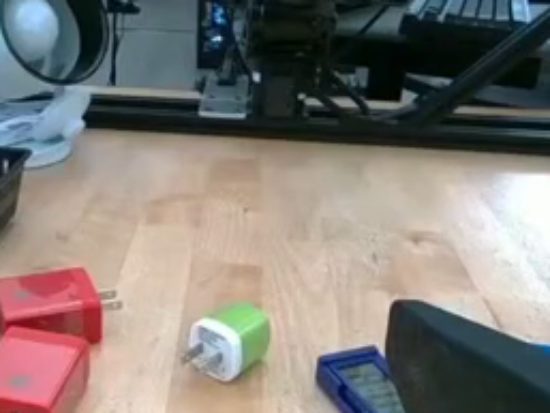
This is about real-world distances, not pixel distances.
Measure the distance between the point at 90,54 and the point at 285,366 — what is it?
0.351 metres

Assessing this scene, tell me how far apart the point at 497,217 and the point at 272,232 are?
0.188 metres

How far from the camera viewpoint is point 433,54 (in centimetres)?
96.8

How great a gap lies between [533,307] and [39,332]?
307 mm

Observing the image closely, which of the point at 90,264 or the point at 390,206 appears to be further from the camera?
the point at 390,206

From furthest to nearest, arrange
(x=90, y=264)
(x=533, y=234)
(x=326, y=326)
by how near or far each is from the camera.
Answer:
1. (x=533, y=234)
2. (x=90, y=264)
3. (x=326, y=326)

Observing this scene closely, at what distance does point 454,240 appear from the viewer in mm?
555

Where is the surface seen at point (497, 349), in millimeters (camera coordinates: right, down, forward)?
(27, 18, 93)

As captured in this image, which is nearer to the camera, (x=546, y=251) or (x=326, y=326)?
(x=326, y=326)

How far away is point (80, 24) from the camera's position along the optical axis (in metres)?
0.593

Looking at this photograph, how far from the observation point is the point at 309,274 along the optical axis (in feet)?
1.582

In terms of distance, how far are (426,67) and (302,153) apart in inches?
13.73

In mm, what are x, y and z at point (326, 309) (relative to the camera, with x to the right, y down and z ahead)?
(29, 64, 446)

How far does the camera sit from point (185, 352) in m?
0.385

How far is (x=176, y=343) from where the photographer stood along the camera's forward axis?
1.288 feet

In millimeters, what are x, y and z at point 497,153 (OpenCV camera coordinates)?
(214, -53, 749)

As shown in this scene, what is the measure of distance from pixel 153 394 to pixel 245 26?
18.18 inches

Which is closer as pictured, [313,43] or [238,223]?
[238,223]

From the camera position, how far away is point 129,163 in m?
0.644

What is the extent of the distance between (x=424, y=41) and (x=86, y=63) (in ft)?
1.694

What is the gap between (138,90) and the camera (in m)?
0.835

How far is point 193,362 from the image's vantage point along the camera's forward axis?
1.224 ft

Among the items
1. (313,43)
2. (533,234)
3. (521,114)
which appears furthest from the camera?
(521,114)
